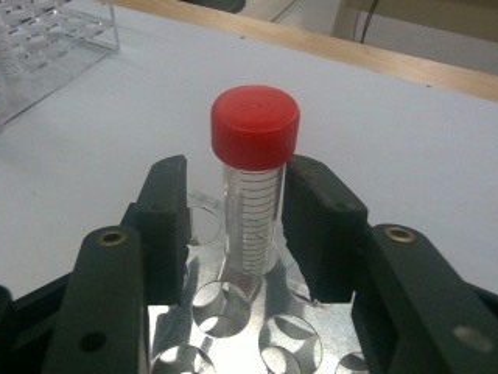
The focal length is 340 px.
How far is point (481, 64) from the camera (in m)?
1.767
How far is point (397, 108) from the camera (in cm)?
30.7
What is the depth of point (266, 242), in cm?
9.2
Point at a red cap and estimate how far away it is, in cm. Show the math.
Location: (254, 109)
Edges: (212, 128), (298, 128)
Size in the image = 298 - 212 = 86 px
True size ~ 1.7 cm
Distance from the camera = focal length * true size / size in the image = 340 * 1.7 / 86 = 6.7 cm
